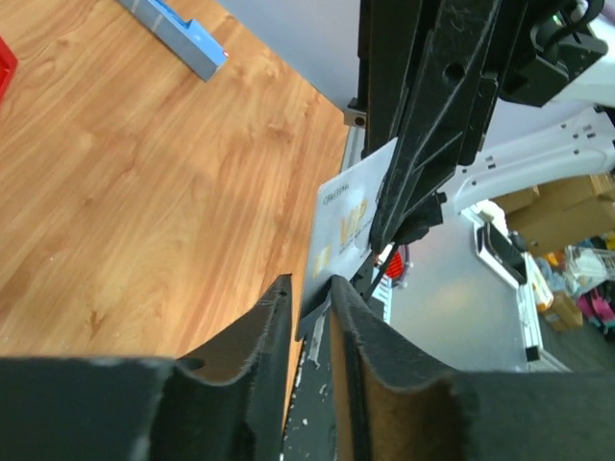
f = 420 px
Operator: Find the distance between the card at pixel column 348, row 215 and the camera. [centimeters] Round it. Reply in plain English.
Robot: The depth is 15 centimetres.
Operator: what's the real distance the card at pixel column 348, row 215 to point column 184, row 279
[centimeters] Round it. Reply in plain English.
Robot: About 29 centimetres apart.
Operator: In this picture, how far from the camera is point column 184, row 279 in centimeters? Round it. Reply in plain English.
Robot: Maybe 41 centimetres.
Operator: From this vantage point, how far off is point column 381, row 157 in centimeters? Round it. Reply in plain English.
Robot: About 17 centimetres from the camera.
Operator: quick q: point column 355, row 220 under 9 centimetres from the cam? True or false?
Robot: False
